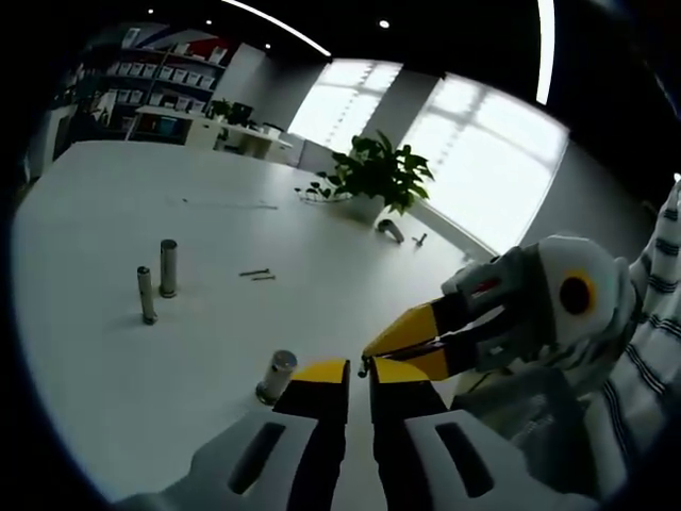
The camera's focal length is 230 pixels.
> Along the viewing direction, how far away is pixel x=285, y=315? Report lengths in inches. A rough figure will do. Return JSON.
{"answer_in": 11}
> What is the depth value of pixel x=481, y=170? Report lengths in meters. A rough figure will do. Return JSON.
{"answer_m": 2.01}
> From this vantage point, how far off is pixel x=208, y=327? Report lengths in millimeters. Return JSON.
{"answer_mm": 194}
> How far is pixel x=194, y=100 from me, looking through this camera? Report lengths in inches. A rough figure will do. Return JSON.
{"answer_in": 113}
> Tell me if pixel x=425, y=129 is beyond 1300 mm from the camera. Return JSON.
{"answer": true}
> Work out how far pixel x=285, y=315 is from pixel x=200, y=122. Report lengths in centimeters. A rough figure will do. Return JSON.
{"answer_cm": 284}
